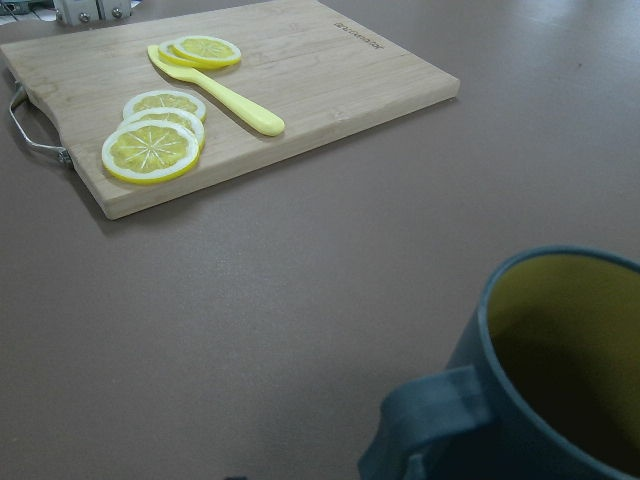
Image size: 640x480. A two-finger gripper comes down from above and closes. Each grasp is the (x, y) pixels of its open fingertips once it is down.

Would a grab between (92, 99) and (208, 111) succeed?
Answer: No

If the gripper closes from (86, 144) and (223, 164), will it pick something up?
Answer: Yes

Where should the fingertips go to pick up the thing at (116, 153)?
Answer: [[94, 142], [219, 152]]

